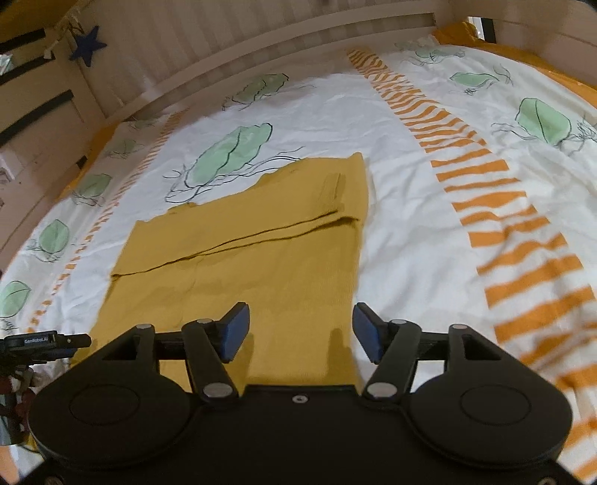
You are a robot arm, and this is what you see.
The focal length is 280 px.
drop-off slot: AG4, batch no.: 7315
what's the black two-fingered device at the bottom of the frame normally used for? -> It's a gripper, used for grasping and holding objects.
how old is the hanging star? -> Can't tell its age from a photo.
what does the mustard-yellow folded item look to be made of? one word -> Fabric
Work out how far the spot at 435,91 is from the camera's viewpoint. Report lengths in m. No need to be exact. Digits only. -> 0.49
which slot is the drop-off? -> Slot AG4
